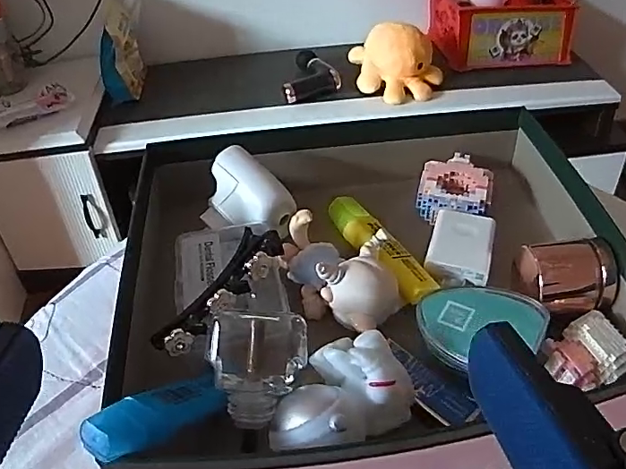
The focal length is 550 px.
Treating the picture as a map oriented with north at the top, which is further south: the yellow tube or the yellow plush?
the yellow tube
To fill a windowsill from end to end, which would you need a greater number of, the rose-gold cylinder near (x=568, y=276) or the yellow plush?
the rose-gold cylinder
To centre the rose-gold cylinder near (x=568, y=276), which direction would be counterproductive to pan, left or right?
left
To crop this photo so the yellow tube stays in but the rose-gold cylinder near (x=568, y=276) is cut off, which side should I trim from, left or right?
right
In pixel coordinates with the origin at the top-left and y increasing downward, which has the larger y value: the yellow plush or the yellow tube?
the yellow tube
